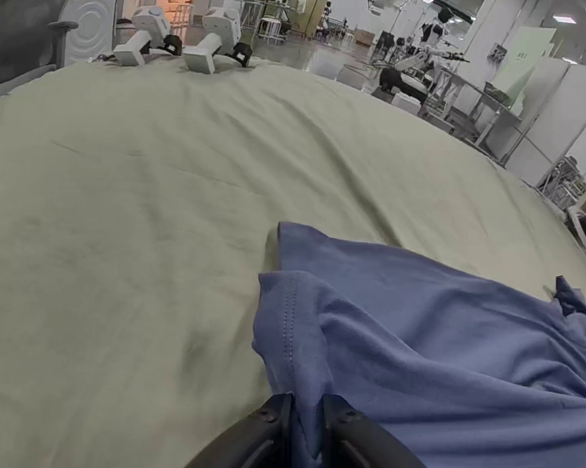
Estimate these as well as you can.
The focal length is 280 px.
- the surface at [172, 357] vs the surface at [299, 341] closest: the surface at [299, 341]
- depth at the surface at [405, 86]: 329 centimetres
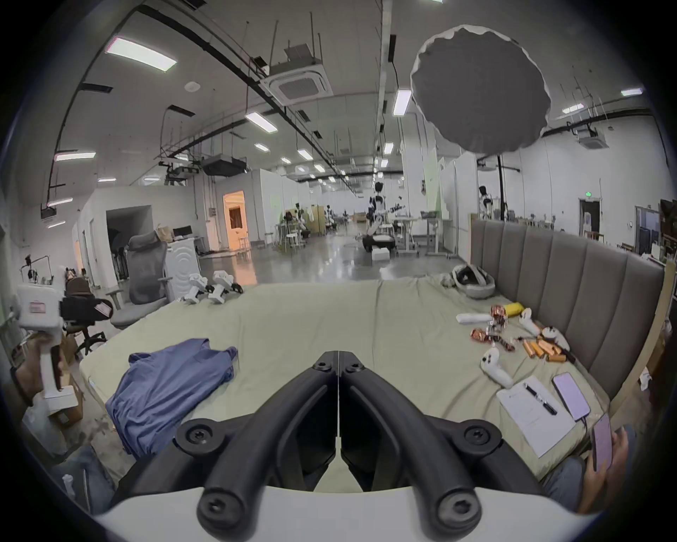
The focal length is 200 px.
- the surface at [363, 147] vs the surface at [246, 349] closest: the surface at [246, 349]
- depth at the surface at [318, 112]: 585 centimetres
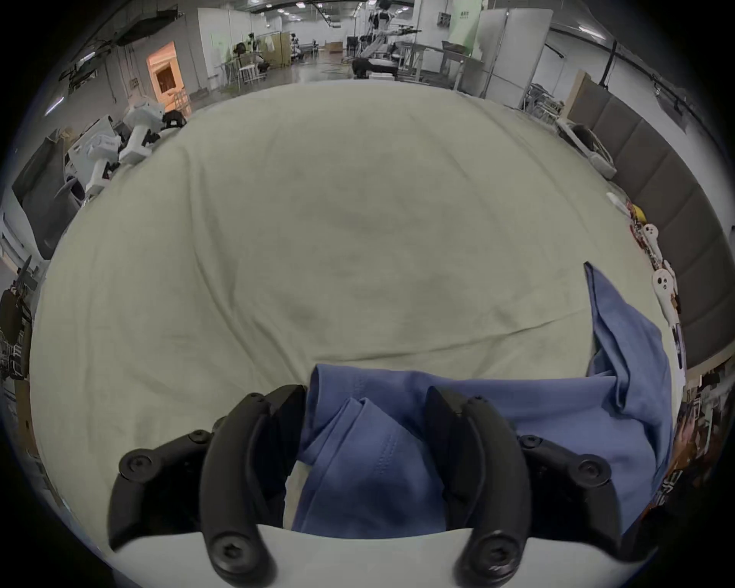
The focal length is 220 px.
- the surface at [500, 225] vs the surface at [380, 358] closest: the surface at [380, 358]
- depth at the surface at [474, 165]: 21 centimetres
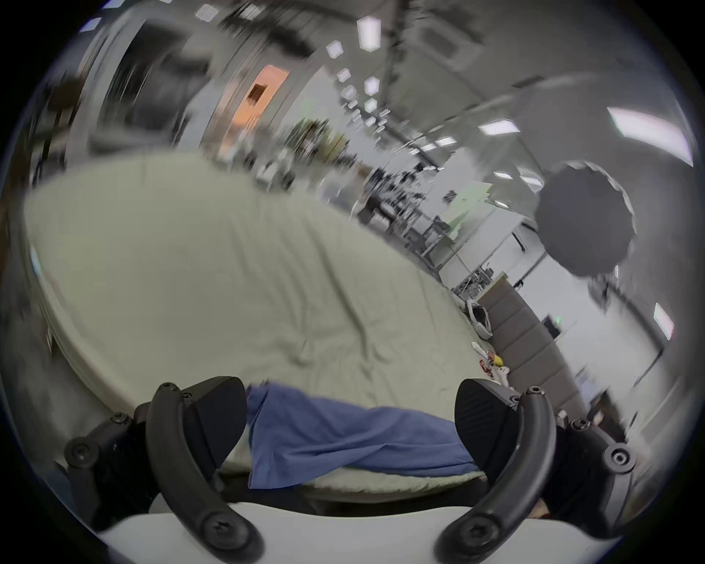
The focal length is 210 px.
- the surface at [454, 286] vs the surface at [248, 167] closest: the surface at [248, 167]
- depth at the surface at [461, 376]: 60 centimetres
